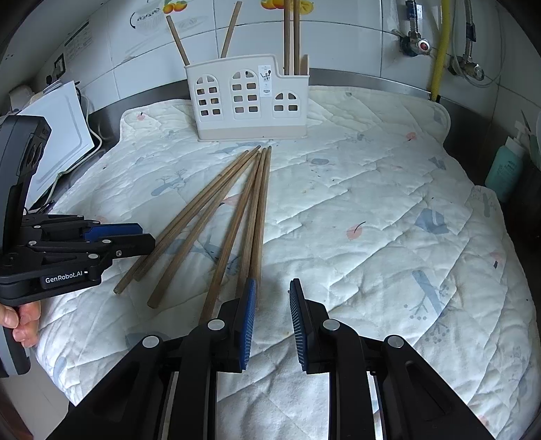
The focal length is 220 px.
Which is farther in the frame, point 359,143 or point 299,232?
point 359,143

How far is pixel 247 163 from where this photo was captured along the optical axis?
264mm

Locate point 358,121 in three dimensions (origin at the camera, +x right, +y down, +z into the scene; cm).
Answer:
(16.7, -18.9, 35.5)

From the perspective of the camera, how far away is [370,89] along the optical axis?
12.23 inches

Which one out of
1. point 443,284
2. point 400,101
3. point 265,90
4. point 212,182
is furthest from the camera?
point 400,101

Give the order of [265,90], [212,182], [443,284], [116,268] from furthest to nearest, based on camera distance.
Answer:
[265,90]
[212,182]
[116,268]
[443,284]

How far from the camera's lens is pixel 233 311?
3.42 inches

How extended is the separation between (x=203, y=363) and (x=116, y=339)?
0.386ft

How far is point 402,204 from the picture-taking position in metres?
0.199

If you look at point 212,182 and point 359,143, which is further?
point 359,143

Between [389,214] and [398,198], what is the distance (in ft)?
0.122

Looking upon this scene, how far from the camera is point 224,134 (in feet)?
1.093

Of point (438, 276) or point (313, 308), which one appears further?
point (438, 276)

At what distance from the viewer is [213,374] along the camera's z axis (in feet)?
0.174

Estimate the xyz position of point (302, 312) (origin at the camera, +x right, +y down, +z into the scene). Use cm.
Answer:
(1.4, 4.1, 8.8)

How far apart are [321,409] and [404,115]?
45.4cm

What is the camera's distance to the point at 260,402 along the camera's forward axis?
0.286 feet

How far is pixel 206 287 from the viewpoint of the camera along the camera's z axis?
0.479 feet

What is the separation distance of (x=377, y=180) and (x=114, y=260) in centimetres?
30.1

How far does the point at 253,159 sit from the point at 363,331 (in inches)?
9.19

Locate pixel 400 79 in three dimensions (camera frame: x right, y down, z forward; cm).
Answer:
(25.9, -28.4, 30.2)

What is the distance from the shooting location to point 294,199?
0.695ft
